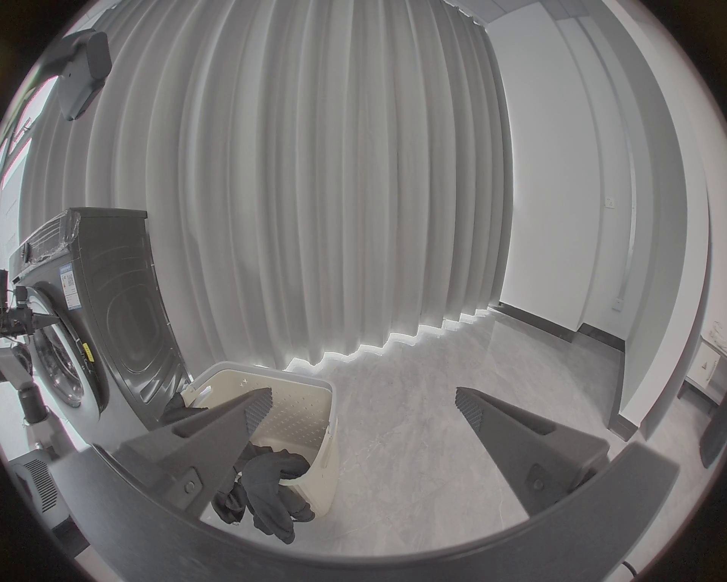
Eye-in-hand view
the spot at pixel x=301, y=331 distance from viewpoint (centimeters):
91.5
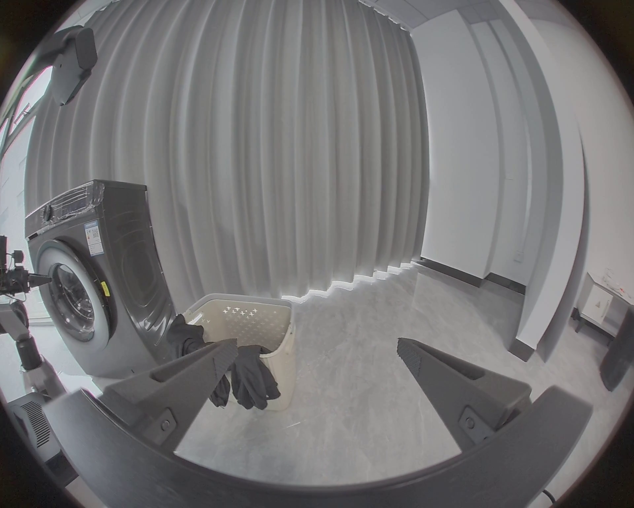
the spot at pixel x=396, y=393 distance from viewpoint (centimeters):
51.7
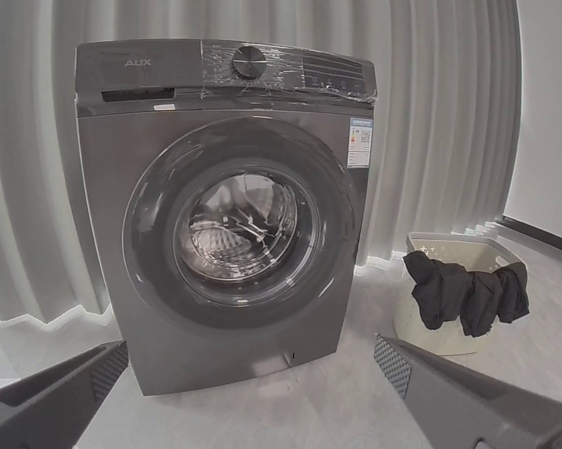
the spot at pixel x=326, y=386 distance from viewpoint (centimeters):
69.8
